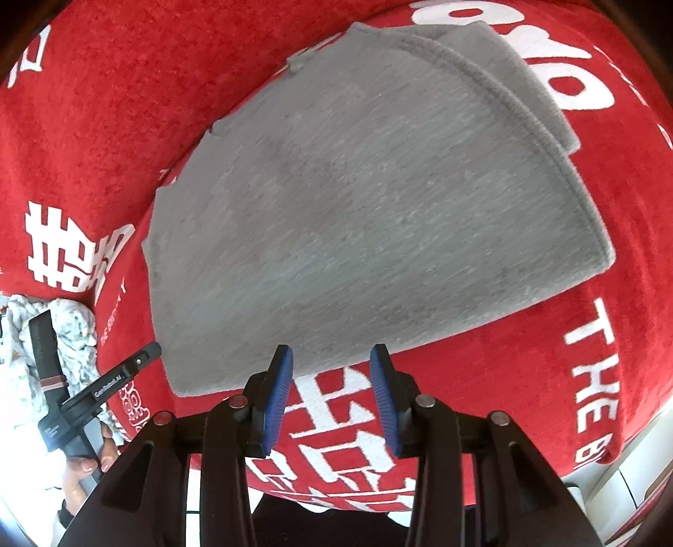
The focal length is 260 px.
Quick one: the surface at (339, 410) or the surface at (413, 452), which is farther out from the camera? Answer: The surface at (339, 410)
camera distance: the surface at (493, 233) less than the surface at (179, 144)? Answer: Yes
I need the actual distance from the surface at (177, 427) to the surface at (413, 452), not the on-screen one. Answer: Approx. 7.7 centimetres
